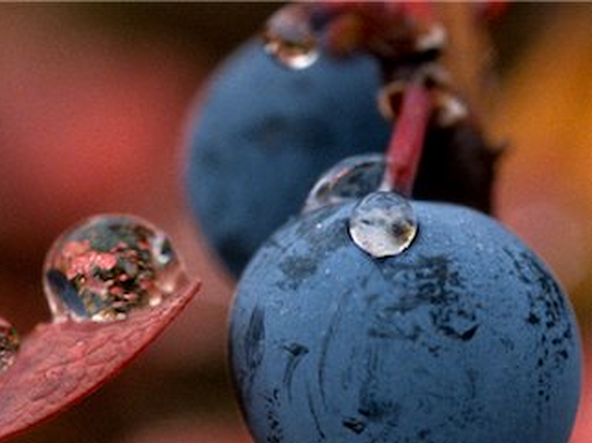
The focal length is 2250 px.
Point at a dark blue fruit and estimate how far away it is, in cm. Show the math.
Location: (407, 368)
Endpoints: (234, 313), (572, 423)
Size in the image = sqrt((572 - 234)^2 + (423 - 313)^2) = 355 px
Physical size: about 1.0 cm
Depth = focal length * physical size / size in the image = 2250 * 1.0 / 355 = 6.3 cm
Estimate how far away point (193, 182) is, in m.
0.09
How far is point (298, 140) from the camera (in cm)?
8.3
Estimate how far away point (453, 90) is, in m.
0.07
